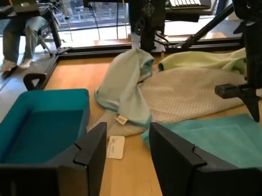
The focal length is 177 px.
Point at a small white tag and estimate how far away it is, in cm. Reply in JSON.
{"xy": [115, 147], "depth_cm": 39.3}
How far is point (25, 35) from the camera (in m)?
2.18
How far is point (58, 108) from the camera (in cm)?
49.6
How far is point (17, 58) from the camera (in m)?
2.46
